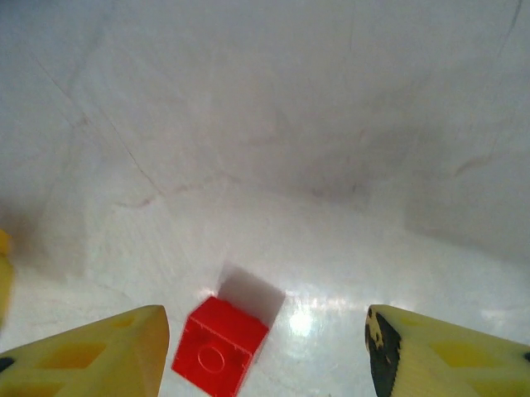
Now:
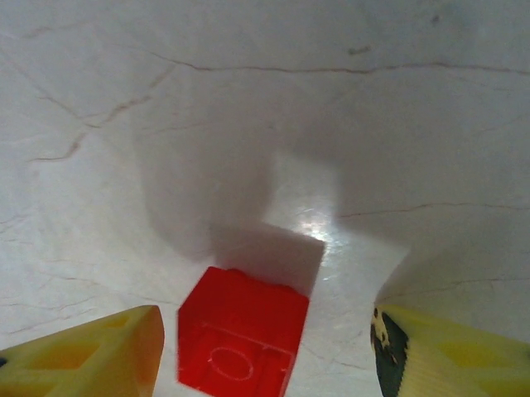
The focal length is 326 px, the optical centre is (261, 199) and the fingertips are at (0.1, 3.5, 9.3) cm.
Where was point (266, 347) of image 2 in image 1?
[235, 348]
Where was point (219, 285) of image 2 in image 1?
[214, 307]
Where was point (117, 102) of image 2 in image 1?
[181, 183]
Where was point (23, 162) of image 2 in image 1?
[108, 203]
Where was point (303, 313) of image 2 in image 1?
[263, 335]
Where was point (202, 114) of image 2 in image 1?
[229, 204]
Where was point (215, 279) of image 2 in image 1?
[213, 303]
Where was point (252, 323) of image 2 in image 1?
[229, 333]
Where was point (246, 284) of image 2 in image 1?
[231, 311]
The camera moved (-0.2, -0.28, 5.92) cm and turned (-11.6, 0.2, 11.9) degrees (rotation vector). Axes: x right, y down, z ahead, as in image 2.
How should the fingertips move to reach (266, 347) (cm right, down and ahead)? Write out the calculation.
Match in image 1: (235, 348)
Lens distortion: small
With the camera's turn undone = (235, 348) rotated by (11.6, -0.2, -11.9) degrees = (258, 277)
Parallax in y = 277 - 347 = -70 px
Pixels from centre = 277 - 199 = 78 px
Depth = (focal length * move down - pixels from centre * move ahead) / parallax = (326 * (-0.28) - 78 * 5.92) / (-70) = (-91.28 - 461.76) / (-70) = -553.04 / (-70) = 7.9 cm
Right of the camera = (x - centre x) * depth / focal length = (266 - 261) * 7.9 / 326 = 0.1 cm
Down from the camera = (y - centre y) * depth / focal length = (347 - 199) * 7.9 / 326 = 3.6 cm
From the fingertips = (right, down, depth) - fingertips = (0.1, 3.6, 7.9) - (0.1, 3.5, 9.3) = (0.0, 0.1, -1.4) cm
If I closed now, would that point be between the fingertips? yes
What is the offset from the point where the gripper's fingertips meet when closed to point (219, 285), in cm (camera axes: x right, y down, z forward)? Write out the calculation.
Match in image 1: (214, 307)
Lens distortion: small
With the camera's turn undone = (214, 307) rotated by (11.6, -0.2, -11.9) degrees = (231, 245)
Parallax in y = 245 - 285 = -40 px
Pixels from centre = 245 - 199 = 46 px
Depth = (focal length * move down - pixels from centre * move ahead) / parallax = (326 * (-0.28) - 46 * 5.92) / (-40) = (-91.28 - 272.32) / (-40) = -363.6 / (-40) = 9.1 cm
Right of the camera = (x - centre x) * depth / focal length = (219 - 261) * 9.1 / 326 = -1.2 cm
Down from the camera = (y - centre y) * depth / focal length = (285 - 199) * 9.1 / 326 = 2.4 cm
From the fingertips = (right, down, depth) - fingertips = (-1.2, 2.4, 9.1) - (0.1, 3.5, 9.3) = (-1.3, -1.1, -0.2) cm
If I closed now, would that point be between the fingertips? maybe
